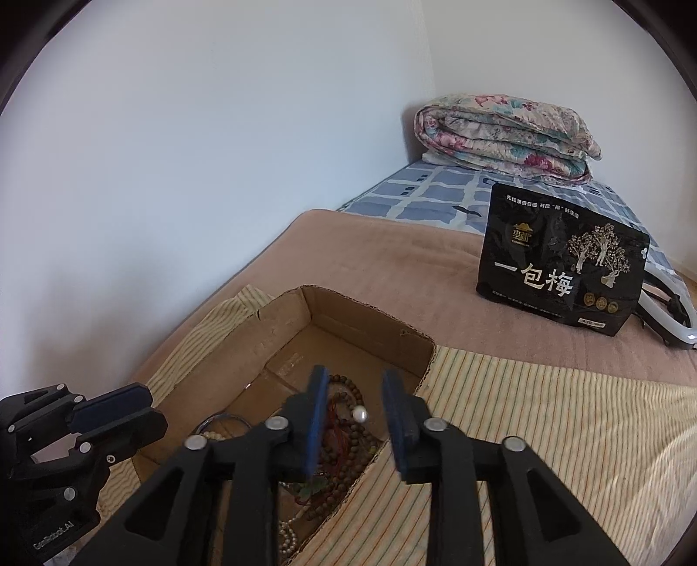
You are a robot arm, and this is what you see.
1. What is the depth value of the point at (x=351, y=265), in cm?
42.7
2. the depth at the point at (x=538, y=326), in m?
0.281
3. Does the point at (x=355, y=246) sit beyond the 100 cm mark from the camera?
no
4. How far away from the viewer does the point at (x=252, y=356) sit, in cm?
27.0
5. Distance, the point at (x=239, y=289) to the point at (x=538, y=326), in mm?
444
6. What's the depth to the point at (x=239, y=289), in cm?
41.2
